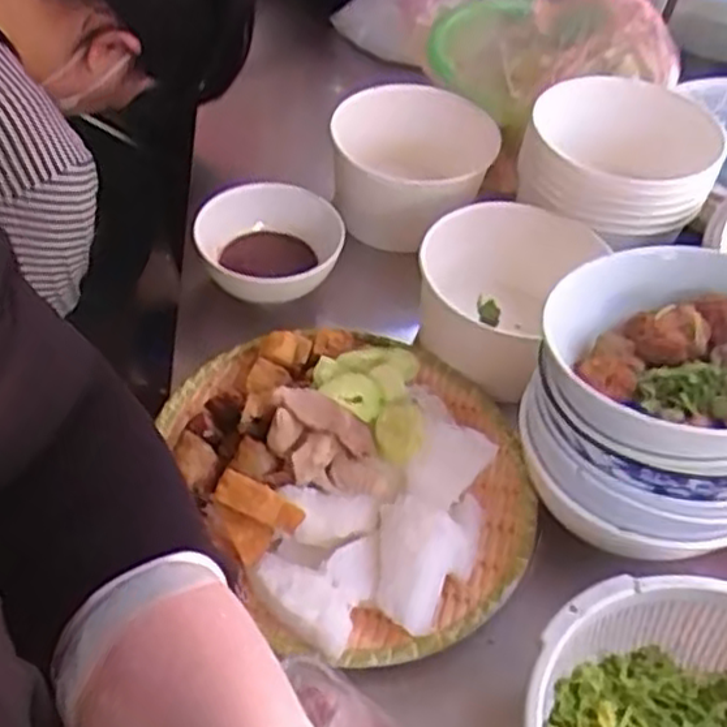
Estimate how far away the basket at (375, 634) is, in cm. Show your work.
Edge pixels: (263, 335), (422, 660)
Physical size ≈ 22.9 cm
Size in the image = sqrt((422 - 263)^2 + (660 - 335)^2) = 362 px
Focal length ≈ 860 px
Distance from the camera = focal length * physical size / size in the image = 860 * 22.9 / 362 = 54.4 cm
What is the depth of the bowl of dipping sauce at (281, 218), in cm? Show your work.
Edge pixels: (192, 238), (345, 238)
Physical size ≈ 12.0 cm
Size in the image = 345 - 192 = 153 px
Distance from the camera = focal length * physical size / size in the image = 860 * 12.0 / 153 = 67.5 cm
